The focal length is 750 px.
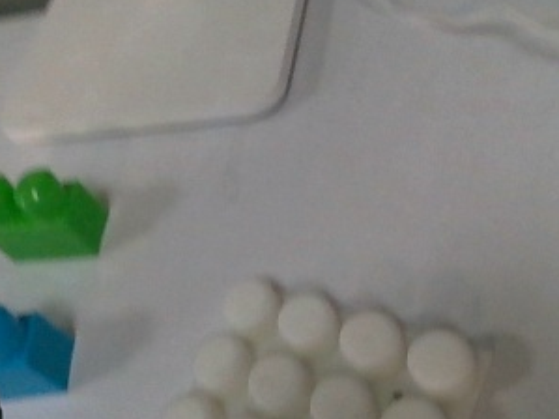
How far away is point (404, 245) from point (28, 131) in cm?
27.9

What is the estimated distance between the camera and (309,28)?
49.3 centimetres

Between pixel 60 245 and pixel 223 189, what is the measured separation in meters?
0.101

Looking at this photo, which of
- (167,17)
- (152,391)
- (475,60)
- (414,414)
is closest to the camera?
(414,414)

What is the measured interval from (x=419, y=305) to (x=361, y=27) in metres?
0.203

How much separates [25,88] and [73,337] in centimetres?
21.2

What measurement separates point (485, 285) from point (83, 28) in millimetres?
356

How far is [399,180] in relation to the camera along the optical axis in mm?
398

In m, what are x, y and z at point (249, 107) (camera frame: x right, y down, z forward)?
(-0.019, -0.061, 0.452)

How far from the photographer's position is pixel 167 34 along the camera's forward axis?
51.2 centimetres

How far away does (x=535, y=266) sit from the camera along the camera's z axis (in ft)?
1.136

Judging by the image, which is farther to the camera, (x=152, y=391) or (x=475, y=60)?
(x=475, y=60)

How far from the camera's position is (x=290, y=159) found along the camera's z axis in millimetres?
432

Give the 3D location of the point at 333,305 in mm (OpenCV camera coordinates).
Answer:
(25, 45, 345)

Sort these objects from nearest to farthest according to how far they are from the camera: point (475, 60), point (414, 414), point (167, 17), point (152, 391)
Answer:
point (414, 414) < point (152, 391) < point (475, 60) < point (167, 17)

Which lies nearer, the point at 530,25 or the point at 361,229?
the point at 361,229

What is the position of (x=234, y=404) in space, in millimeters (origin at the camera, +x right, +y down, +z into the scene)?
(-21, 89, 336)

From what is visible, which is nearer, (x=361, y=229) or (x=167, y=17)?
(x=361, y=229)

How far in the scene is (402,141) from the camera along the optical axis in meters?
0.414

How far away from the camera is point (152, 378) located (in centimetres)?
37.5

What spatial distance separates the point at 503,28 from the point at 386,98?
78 millimetres

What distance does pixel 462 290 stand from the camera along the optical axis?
1.148 ft

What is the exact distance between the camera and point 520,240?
35.6 cm
